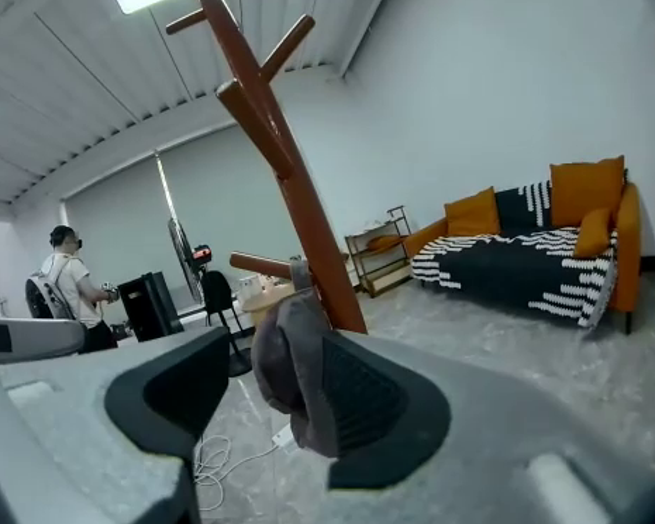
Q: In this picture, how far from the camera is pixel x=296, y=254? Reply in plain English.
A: The distance from the camera to pixel x=296, y=254 is 2.54 m.
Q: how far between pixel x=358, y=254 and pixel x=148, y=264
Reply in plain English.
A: In the real scene, pixel x=358, y=254 and pixel x=148, y=264 are separated by 2.54 m, point to point.
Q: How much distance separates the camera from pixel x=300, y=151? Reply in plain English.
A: The depth of pixel x=300, y=151 is 2.24 m.
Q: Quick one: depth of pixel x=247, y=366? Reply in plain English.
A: From the lens, pixel x=247, y=366 is about 1.63 m away.
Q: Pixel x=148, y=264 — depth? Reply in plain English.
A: Along the camera's viewing axis, pixel x=148, y=264 is 2.07 m out.
